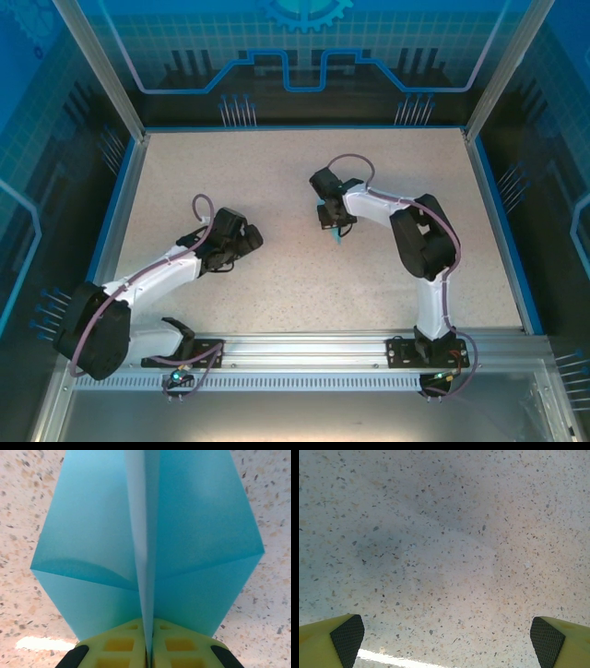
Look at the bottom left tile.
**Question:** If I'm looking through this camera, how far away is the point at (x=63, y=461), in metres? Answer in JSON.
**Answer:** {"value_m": 0.084}

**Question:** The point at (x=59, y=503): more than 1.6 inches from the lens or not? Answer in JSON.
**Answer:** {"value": true}

